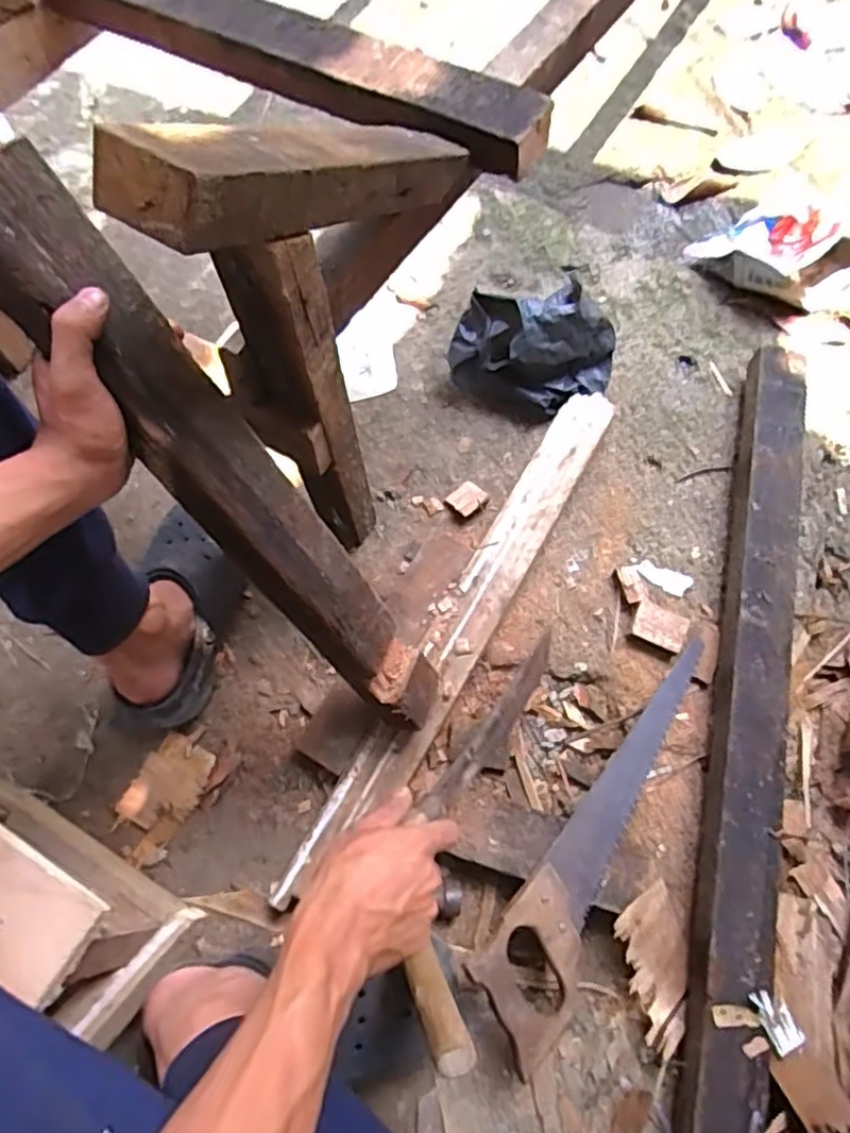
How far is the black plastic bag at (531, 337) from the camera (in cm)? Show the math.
Edge pixels: (448, 346), (615, 346)
Actual size ≈ 20.5 cm
Size in pixels = 615 − 448 = 167 px
Focal length ≈ 680 px
Depth = focal length × actual size / size in pixels = 680 × 20.5 / 167 = 83.5 cm
